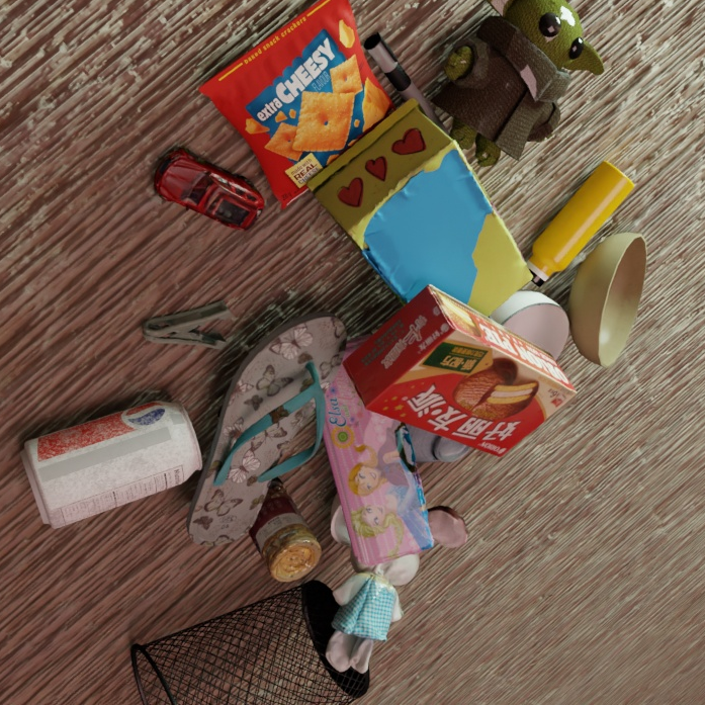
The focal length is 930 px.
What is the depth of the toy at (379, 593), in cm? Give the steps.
Endpoints: (340, 506), (340, 672)
Physical size ≈ 18.2 cm
Size in pixels = 672 − 506 = 166 px
Distance from the camera = focal length × physical size ÷ size in pixels = 930 × 18.2 ÷ 166 = 102.0 cm
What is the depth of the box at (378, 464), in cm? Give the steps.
Endpoints: (339, 360), (393, 559)
Physical size ≈ 20.7 cm
Size in pixels = √((393 − 339)² + (559 − 360)²) = 206 px
Distance from the camera = focal length × physical size ÷ size in pixels = 930 × 20.7 ÷ 206 = 93.5 cm
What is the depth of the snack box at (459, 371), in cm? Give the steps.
Endpoints: (373, 334), (540, 424)
Physical size ≈ 18.4 cm
Size in pixels = √((540 − 373)² + (424 − 334)²) = 190 px
Distance from the camera = focal length × physical size ÷ size in pixels = 930 × 18.4 ÷ 190 = 90.1 cm
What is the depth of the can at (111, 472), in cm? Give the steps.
Endpoints: (30, 486), (195, 431)
Physical size ≈ 15.1 cm
Size in pixels = √((195 − 30)² + (486 − 431)²) = 174 px
Distance from the camera = focal length × physical size ÷ size in pixels = 930 × 15.1 ÷ 174 = 80.7 cm
